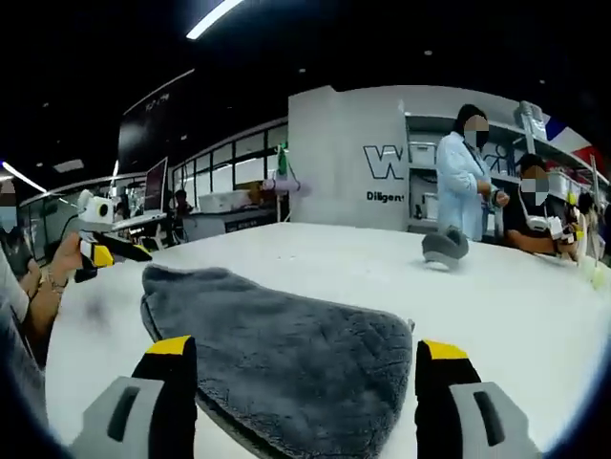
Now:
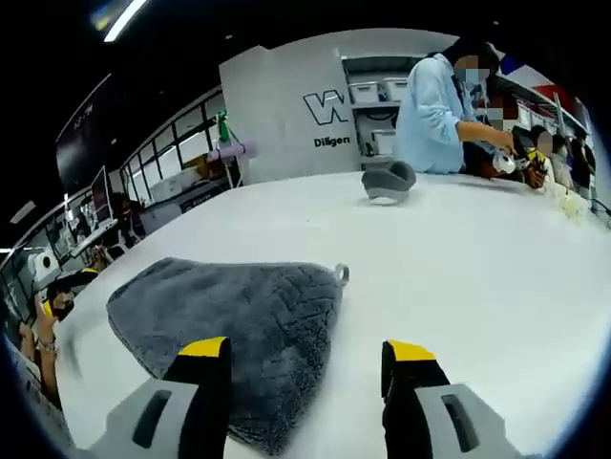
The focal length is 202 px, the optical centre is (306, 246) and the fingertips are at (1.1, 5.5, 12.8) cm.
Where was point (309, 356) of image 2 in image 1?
[391, 400]
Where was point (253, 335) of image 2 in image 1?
[331, 373]
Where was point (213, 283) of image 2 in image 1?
[282, 311]
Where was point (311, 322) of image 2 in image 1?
[396, 369]
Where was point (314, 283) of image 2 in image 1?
[396, 333]
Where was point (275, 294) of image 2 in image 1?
[356, 336]
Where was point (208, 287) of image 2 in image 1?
[276, 313]
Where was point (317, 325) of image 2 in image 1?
[400, 372]
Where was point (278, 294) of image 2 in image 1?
[360, 337]
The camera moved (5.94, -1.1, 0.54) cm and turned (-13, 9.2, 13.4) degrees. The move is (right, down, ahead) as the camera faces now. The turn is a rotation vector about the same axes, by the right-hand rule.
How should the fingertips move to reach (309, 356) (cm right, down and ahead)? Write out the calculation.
Same point in image 1: (391, 400)
Lens distortion: too large to triangulate
Estimated depth ≈ 12.6 cm
Right of the camera ≈ 0.2 cm
Down from the camera ≈ 7.7 cm
From the fingertips = (right, down, depth) − fingertips = (0.2, 7.7, 12.6) − (1.1, 5.5, 12.8) = (-0.9, 2.2, -0.2) cm
Between the fingers? no
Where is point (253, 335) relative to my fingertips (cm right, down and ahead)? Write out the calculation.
Same point in image 1: (331, 373)
Lens distortion: too large to triangulate
Estimated depth ≈ 15.1 cm
Right of the camera ≈ -4.4 cm
Down from the camera ≈ 7.3 cm
From the fingertips = (right, down, depth) − fingertips = (-4.4, 7.3, 15.1) − (1.1, 5.5, 12.8) = (-5.5, 1.8, 2.3) cm
Between the fingers? no
